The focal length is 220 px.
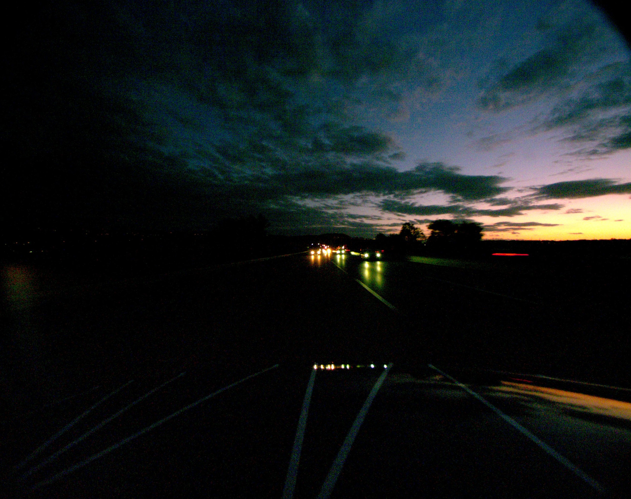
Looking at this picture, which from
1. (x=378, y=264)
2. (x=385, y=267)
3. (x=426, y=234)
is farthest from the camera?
(x=426, y=234)

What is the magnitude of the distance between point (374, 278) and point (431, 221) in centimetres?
5606

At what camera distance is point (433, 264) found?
18.7m

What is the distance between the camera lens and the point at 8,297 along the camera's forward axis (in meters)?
4.98

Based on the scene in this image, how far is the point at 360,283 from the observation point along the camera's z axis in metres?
10.5

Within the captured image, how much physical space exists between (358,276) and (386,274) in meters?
2.05

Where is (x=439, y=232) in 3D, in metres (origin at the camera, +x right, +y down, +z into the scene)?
(31.90, -5.12, 57.74)

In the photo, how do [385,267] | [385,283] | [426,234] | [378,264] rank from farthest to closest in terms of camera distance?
[426,234], [378,264], [385,267], [385,283]

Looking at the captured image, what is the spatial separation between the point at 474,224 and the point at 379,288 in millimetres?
49140

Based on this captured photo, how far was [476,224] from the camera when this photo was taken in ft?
153

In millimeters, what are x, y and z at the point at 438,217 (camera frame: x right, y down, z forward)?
(32297, -9038, 58744)

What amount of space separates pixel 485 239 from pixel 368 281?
4839 centimetres

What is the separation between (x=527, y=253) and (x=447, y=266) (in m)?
9.59

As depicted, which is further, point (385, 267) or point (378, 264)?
point (378, 264)

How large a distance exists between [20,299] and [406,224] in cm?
8269

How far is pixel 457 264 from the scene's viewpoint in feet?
51.8

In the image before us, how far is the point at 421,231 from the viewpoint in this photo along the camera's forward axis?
7294 centimetres

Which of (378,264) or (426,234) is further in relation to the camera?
(426,234)

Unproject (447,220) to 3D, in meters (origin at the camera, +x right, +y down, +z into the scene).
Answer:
(33.50, -7.92, 56.68)

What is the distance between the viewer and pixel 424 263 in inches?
797

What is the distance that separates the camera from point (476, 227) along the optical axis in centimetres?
4597

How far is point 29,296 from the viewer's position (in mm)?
5098
